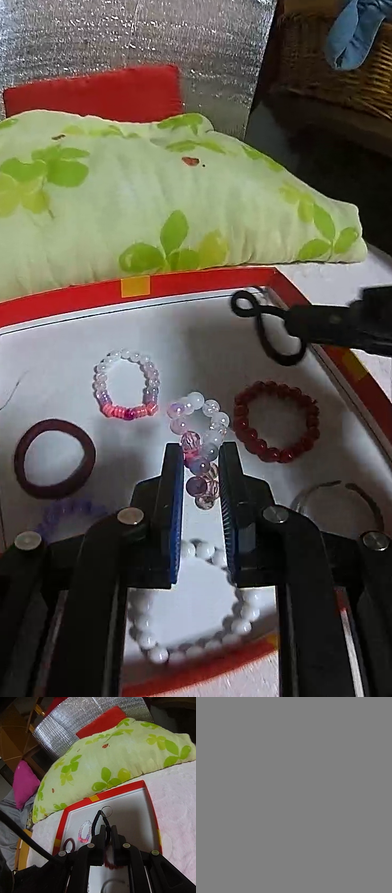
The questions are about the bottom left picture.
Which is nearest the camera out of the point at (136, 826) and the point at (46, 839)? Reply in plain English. Depth-wise, of the point at (136, 826) and the point at (46, 839), the nearer is the point at (136, 826).
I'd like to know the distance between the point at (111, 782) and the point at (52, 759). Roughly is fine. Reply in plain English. From the point at (111, 782) to the point at (52, 759) it is 0.89 metres.
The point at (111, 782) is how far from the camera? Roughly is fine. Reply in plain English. The image puts the point at (111, 782) at a depth of 0.26 metres.
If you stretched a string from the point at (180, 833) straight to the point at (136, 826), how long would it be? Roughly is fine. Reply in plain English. The point at (180, 833) and the point at (136, 826) sit about 0.09 metres from each other.
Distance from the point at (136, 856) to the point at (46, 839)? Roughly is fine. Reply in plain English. The distance separating the point at (46, 839) and the point at (136, 856) is roughly 0.39 metres.
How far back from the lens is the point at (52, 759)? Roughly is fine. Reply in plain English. From where the picture was taken, the point at (52, 759) is about 0.88 metres away.
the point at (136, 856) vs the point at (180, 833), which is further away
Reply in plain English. Measured from the camera, the farther of the point at (136, 856) and the point at (180, 833) is the point at (180, 833).
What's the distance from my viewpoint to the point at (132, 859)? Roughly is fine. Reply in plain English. In this image, the depth of the point at (132, 859) is roughly 0.06 metres.
